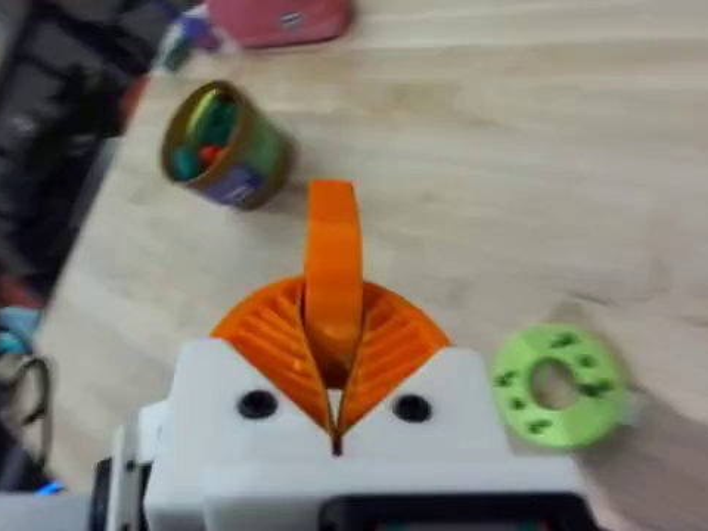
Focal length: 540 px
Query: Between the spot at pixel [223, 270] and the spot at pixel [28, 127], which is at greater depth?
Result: spot at pixel [28, 127]
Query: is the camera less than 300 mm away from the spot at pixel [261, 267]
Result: No
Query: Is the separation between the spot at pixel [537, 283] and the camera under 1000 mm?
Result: Yes
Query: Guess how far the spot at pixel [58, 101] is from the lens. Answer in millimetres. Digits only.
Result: 2211
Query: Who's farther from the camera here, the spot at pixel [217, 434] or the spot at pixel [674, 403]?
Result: spot at pixel [674, 403]
